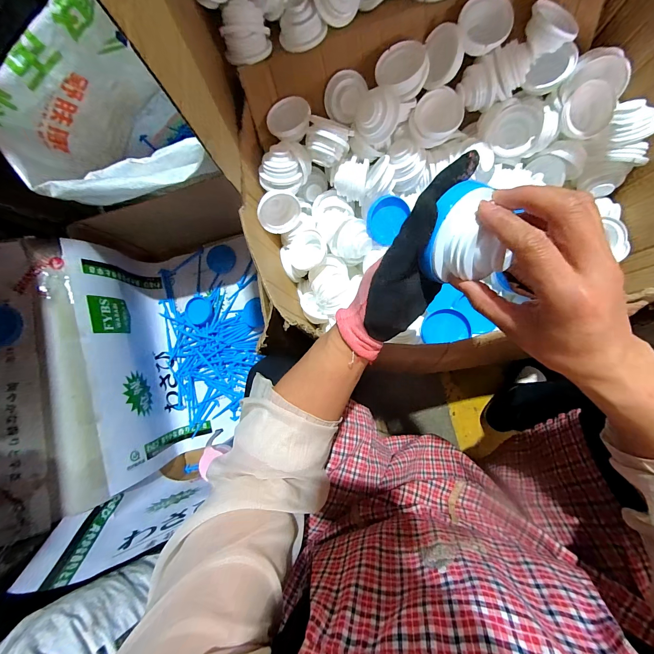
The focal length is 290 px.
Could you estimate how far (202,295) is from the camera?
2.702 ft

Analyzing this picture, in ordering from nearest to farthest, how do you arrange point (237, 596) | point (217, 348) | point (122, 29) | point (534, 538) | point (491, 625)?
point (491, 625), point (237, 596), point (122, 29), point (534, 538), point (217, 348)

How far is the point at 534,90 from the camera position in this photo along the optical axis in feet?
1.500

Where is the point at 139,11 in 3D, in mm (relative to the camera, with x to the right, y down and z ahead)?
(-167, -281, 257)

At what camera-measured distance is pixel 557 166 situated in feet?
1.556

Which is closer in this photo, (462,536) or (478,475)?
(462,536)

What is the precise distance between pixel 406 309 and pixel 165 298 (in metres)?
0.814

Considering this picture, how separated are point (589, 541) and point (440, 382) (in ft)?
1.387

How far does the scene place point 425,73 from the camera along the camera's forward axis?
433 millimetres

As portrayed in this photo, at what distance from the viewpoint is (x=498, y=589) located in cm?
20.4

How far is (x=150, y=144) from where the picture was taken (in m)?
0.816

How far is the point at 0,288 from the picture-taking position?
1.906 feet

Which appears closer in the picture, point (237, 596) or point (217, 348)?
point (237, 596)

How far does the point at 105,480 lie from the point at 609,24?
1.153 metres

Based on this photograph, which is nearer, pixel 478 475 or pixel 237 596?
pixel 237 596

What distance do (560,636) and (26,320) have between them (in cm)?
84.2

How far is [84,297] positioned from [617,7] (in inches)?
41.42

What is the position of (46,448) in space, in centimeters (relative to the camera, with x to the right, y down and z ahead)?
(-50.7, 22.0, 52.1)

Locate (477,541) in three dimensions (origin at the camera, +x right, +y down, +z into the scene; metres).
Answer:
(0.137, 0.196, 0.264)

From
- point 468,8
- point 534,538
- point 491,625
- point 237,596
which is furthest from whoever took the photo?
point 468,8

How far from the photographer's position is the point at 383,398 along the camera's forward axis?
2.475ft

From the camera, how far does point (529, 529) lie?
0.343 m

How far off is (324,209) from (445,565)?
0.505 metres
